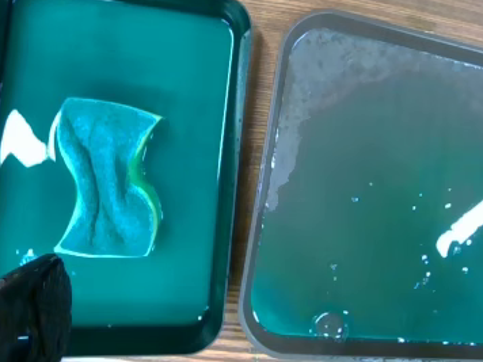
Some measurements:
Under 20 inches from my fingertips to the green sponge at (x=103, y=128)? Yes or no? yes
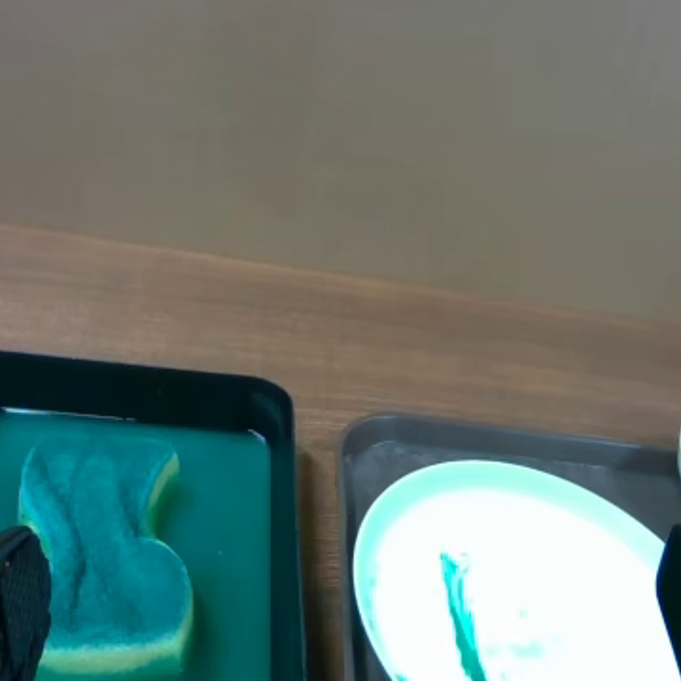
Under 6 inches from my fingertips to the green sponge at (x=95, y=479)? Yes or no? no
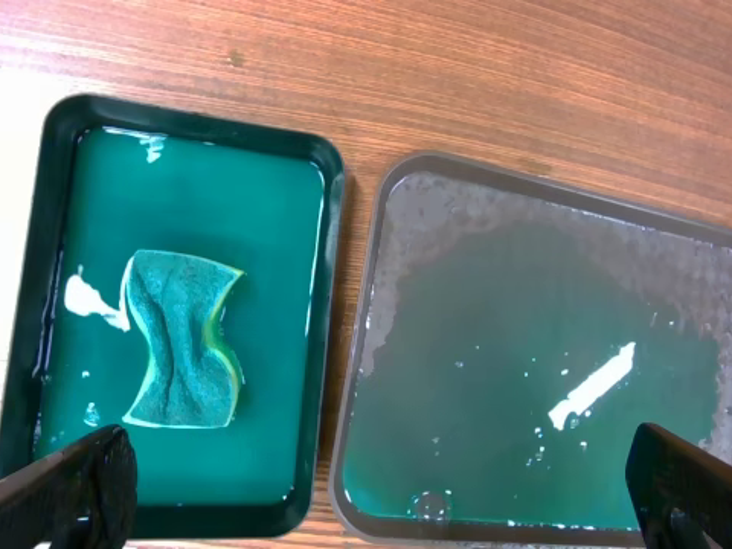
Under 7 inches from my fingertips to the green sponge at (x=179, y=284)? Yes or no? no
